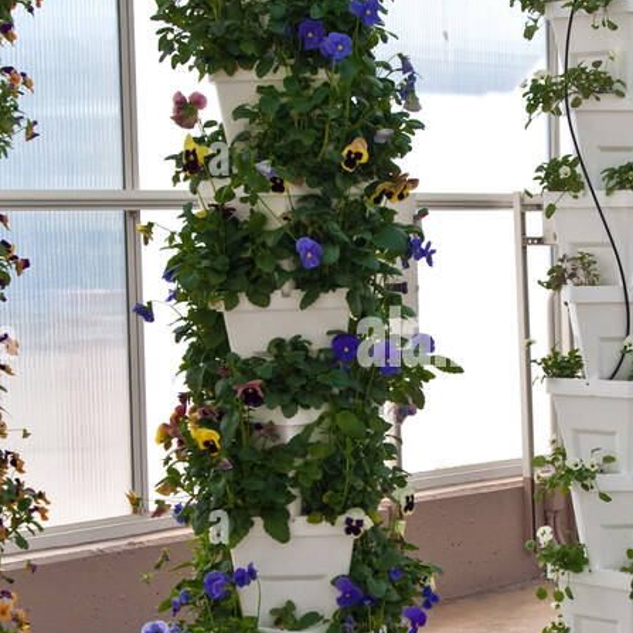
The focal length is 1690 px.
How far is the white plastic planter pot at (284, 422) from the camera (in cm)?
283.8
